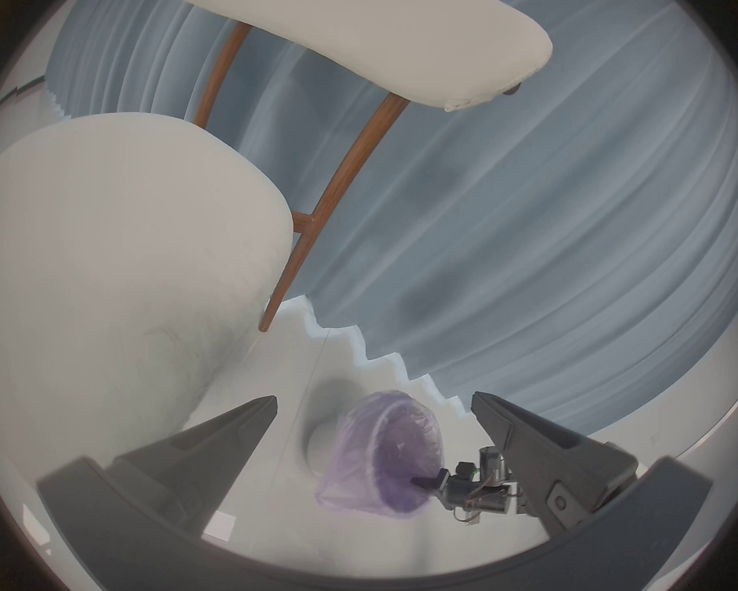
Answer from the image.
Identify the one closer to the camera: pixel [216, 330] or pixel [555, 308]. pixel [216, 330]
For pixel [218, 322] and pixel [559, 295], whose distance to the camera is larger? pixel [559, 295]
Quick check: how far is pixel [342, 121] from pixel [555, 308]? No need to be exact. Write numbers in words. seventy centimetres
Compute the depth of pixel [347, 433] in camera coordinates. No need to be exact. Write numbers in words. thirty-five centimetres
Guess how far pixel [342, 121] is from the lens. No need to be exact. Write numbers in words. thirty-seven centimetres
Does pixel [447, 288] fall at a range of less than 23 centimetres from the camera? no
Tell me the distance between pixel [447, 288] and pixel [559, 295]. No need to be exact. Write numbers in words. thirty-one centimetres
